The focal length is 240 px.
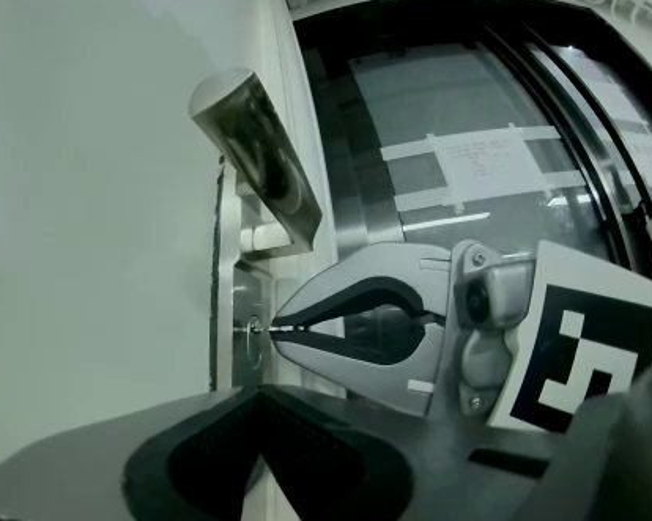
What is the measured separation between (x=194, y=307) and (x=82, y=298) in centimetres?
6.8

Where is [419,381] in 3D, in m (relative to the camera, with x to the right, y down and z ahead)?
(0.054, 0.064, 0.123)

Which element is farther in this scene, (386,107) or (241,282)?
(386,107)

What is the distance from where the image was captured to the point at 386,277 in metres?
0.14

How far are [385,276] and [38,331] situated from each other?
0.16 metres

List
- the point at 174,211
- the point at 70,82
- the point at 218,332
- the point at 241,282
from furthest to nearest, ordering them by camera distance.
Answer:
the point at 241,282 > the point at 218,332 > the point at 174,211 > the point at 70,82

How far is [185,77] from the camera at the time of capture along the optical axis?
132 mm

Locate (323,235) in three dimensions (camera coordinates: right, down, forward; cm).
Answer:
(-0.2, -3.3, 31.1)

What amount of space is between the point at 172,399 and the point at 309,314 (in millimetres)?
93

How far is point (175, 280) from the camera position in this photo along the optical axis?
10.9 centimetres

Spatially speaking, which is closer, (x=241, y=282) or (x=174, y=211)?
(x=174, y=211)

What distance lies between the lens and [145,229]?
0.304 ft

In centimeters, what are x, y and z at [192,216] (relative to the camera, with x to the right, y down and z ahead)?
(-8.1, -2.9, 13.1)

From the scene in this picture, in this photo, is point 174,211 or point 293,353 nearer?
point 174,211

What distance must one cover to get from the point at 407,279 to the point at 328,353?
0.201 ft

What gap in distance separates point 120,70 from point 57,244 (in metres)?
0.10

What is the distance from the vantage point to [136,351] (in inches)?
3.04

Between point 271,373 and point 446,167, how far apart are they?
0.73 metres

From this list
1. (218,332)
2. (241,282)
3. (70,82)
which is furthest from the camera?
(241,282)

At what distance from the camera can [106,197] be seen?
2.80 inches

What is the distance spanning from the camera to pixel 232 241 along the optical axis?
15.5cm

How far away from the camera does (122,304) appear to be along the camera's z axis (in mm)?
74

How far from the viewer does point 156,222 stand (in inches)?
3.94
